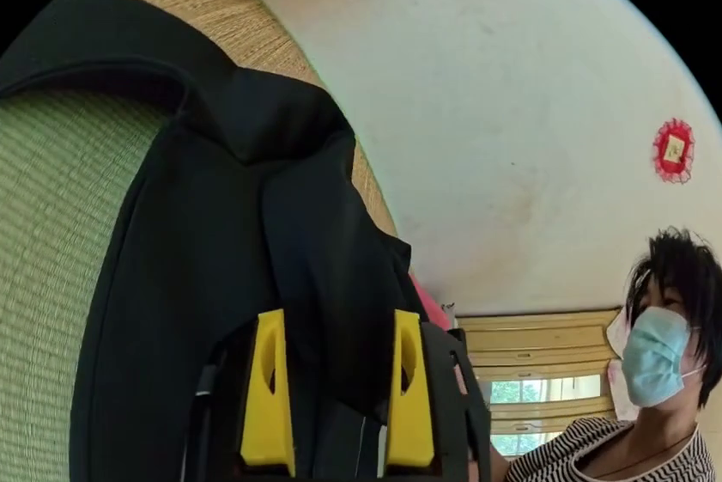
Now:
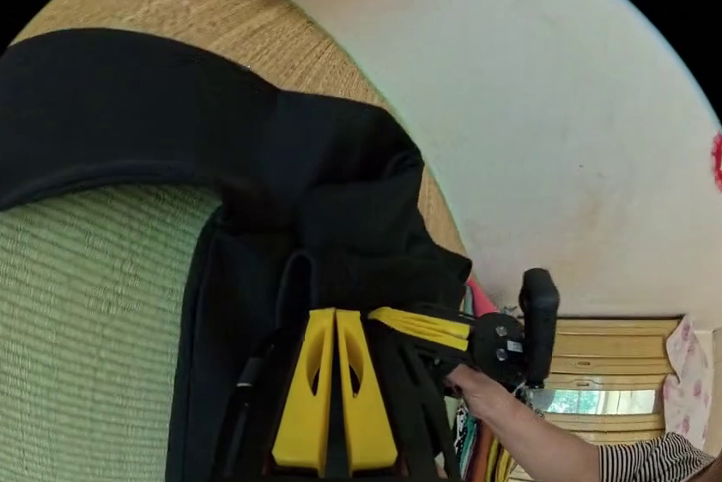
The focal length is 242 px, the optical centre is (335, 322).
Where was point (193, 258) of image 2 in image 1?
[136, 179]
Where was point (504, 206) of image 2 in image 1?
[438, 202]
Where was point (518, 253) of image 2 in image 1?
[453, 249]
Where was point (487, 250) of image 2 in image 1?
[423, 248]
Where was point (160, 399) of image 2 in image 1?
[76, 323]
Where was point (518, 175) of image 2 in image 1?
[452, 170]
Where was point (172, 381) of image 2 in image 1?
[91, 302]
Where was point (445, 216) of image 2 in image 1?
[383, 211]
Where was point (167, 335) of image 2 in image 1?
[96, 248]
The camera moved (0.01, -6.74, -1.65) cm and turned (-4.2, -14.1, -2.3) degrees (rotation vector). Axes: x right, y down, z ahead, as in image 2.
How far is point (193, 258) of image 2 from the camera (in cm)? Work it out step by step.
Match in image 1: (136, 179)
Lens distortion: too large to triangulate
Estimated depth ≈ 15.5 cm
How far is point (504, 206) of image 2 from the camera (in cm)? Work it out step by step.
Match in image 1: (438, 202)
Lens distortion: too large to triangulate
Estimated depth ≈ 54.0 cm
